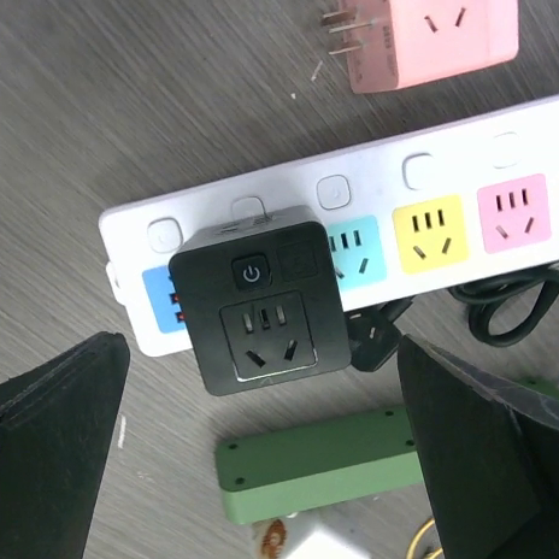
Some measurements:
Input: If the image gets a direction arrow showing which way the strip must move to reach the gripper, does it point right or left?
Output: left
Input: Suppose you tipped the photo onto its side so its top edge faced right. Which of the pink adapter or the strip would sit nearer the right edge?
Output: the pink adapter
